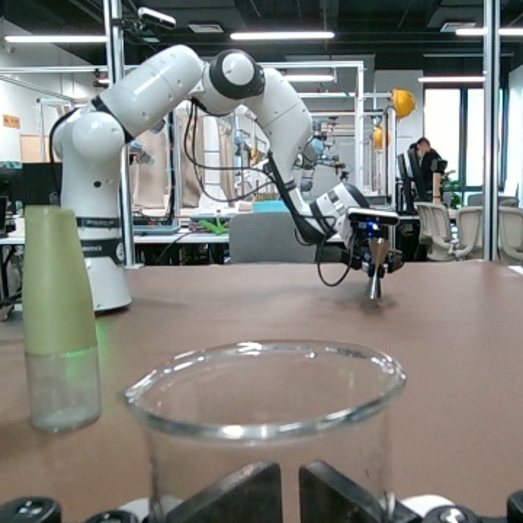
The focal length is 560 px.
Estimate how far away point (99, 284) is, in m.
1.103
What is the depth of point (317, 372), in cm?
14.1
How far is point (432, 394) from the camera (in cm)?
68.5
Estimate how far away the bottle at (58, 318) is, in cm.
58.5
